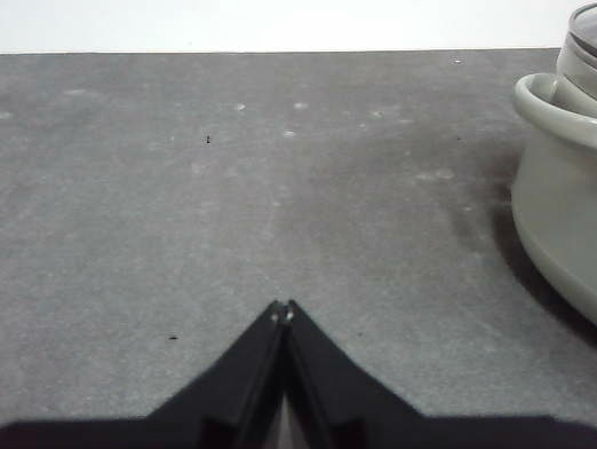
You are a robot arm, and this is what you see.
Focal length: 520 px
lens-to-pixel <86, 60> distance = 27.0 inches
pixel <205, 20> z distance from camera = 27.5 inches
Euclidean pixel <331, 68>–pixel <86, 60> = 12.9 inches
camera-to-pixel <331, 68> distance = 26.3 inches
